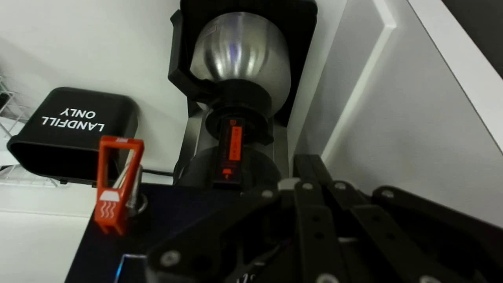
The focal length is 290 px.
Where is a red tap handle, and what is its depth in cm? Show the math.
Position in the image: (112, 197)
Edges: (112, 228), (122, 137)
Apparent size = √((122 - 112)² + (228 - 137)²) = 92 px
True size ≈ 6.0 cm
Depth = focal length · true size / apparent size = 290 · 6.0 / 92 = 18.9 cm
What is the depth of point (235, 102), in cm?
39.1
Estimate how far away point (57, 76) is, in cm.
60.4
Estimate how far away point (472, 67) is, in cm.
24.0
